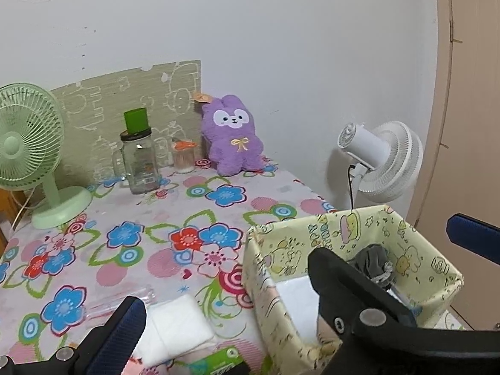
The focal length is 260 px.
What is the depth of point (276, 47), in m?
0.619
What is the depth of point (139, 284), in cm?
34.1
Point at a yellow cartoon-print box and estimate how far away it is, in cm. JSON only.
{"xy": [278, 247], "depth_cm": 29.3}
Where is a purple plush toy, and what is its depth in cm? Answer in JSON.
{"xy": [228, 124], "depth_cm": 59.8}
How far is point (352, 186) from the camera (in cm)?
80.5
